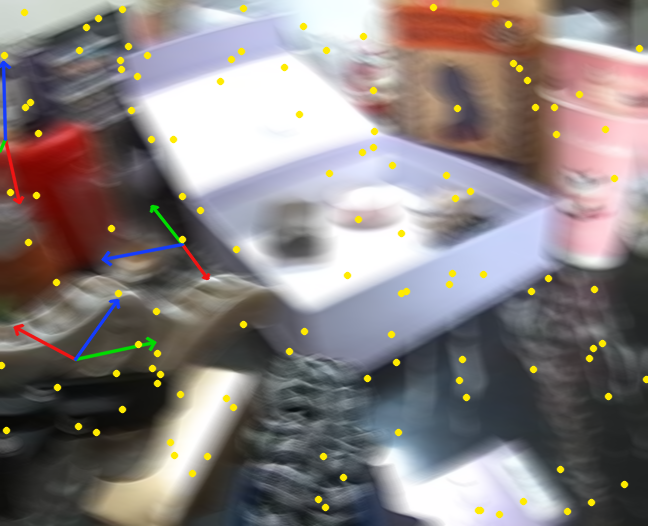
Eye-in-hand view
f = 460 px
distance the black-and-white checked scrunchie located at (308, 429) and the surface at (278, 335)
19.4 centimetres
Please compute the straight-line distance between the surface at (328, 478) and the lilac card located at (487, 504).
11.3 centimetres
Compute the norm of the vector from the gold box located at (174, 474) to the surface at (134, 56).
48.5 centimetres
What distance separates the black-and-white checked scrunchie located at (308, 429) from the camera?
10.6 centimetres
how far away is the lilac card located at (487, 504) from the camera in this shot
17.1 centimetres
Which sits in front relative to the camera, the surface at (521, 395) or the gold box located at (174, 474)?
The gold box located at (174, 474)
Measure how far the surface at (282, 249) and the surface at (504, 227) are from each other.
18.1 centimetres
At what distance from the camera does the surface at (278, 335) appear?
29.8 centimetres
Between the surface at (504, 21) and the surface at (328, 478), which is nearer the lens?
The surface at (328, 478)
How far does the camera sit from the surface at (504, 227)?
29.1 centimetres
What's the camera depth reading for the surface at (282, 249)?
38.4 centimetres
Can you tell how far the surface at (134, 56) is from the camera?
48.1 centimetres
